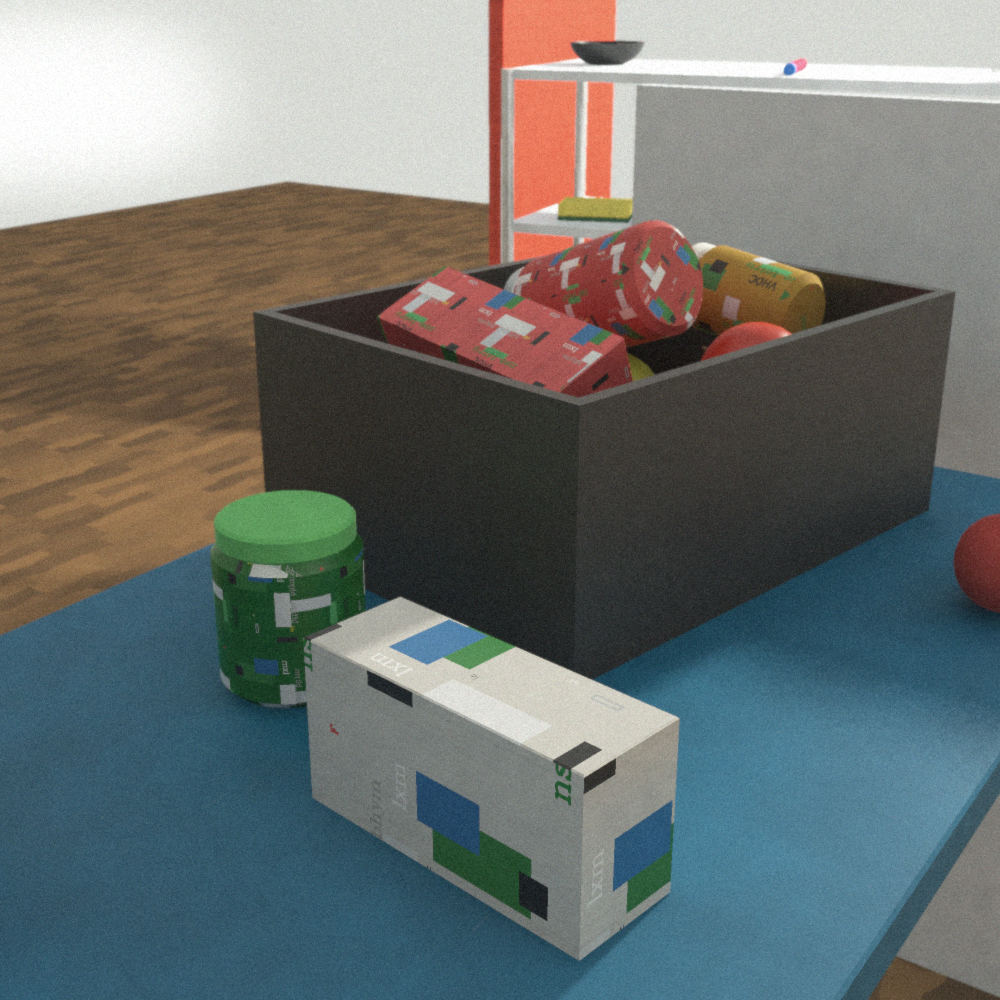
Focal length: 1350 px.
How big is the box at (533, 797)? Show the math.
Actual size ≈ 18.7 cm
Edges: (307, 699), (671, 857)
Apparent size = √((671 - 307)² + (857 - 699)²) = 397 px
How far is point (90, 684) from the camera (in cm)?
78.3
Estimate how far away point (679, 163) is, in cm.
134.8
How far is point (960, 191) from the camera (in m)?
1.20
